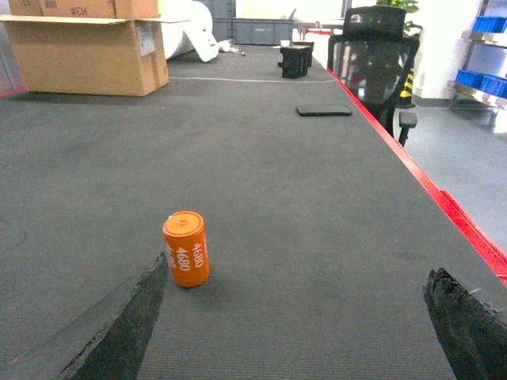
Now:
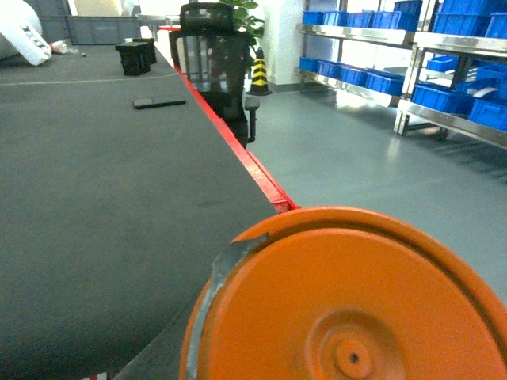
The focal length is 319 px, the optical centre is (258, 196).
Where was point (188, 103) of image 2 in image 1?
[355, 116]
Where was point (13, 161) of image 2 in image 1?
[193, 157]
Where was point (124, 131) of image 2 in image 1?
[291, 140]
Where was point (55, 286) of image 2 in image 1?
[245, 325]
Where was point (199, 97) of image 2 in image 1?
[365, 111]
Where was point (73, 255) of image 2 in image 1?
[259, 288]
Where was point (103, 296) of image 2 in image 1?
[298, 359]
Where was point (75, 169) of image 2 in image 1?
[249, 177]
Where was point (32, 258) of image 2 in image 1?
[218, 279]
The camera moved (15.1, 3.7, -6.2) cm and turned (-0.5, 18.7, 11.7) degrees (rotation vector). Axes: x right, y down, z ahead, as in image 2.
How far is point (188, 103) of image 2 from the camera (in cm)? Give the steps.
Match in image 1: (355, 116)
Lens distortion: small
With the camera's turn undone = (355, 116) rotated by (0.5, -18.7, -11.7) degrees = (231, 109)
Disparity in x = 231 - 188 = 43 px
Pixels from centre = 231 - 258 = -27 px
Depth = (focal length · move right - pixels from centre · move ahead) / disparity = (319 · 15.1 - (-27) · (-6.2)) / 43 = (4816.9 - 167.4) / 43 = 4649.5 / 43 = 108.1 cm
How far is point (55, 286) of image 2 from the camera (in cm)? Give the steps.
Match in image 1: (245, 325)
Lens distortion: small
With the camera's turn undone = (245, 325) rotated by (0.5, -18.7, -11.7) degrees = (165, 340)
Disparity in x = 165 - 55 = 110 px
Pixels from centre = 165 - 258 = -93 px
Depth = (focal length · move right - pixels from centre · move ahead) / disparity = (319 · 15.1 - (-93) · (-6.2)) / 110 = (4816.9 - 576.6) / 110 = 4240.3 / 110 = 38.5 cm
